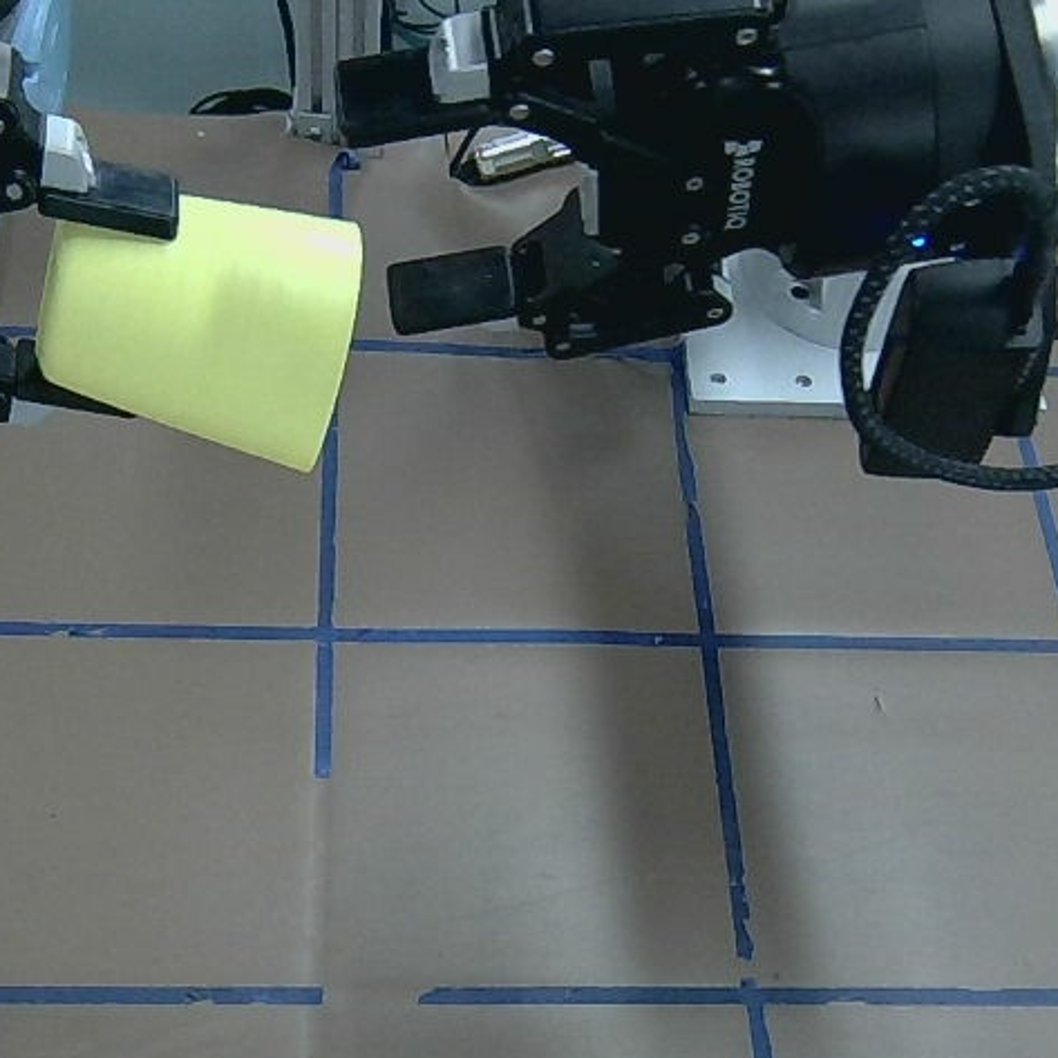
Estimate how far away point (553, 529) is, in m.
1.026
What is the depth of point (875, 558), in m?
1.024
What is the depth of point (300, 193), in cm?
115.8
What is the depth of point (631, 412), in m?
1.074
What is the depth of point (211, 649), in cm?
95.7
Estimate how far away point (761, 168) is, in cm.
41.8
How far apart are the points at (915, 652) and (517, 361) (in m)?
0.342
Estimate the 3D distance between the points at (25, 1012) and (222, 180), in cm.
66.3
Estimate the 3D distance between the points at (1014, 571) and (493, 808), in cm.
39.4
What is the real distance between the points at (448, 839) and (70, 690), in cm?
24.9
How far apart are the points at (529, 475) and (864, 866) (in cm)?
34.3
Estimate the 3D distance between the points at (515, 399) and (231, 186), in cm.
29.2
